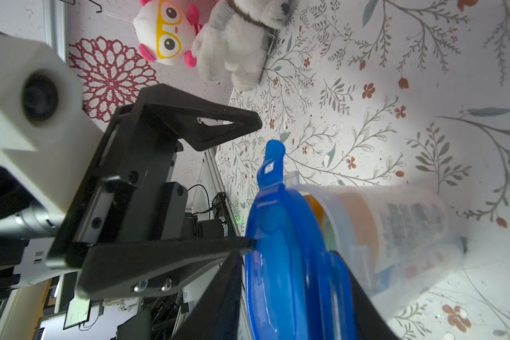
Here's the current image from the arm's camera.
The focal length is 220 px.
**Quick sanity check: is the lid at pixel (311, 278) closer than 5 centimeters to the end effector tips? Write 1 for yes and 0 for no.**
1

